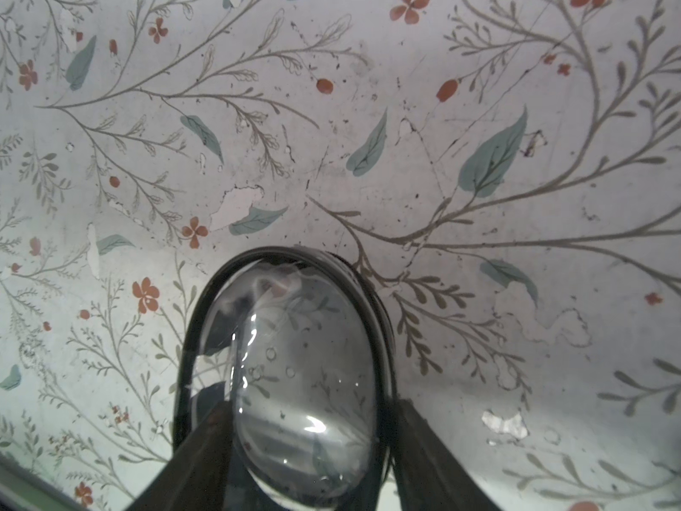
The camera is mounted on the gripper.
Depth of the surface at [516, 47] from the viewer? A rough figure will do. Approximately 10 cm.
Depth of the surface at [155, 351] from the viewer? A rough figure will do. Approximately 15 cm.
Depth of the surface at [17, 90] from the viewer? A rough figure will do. Approximately 17 cm.
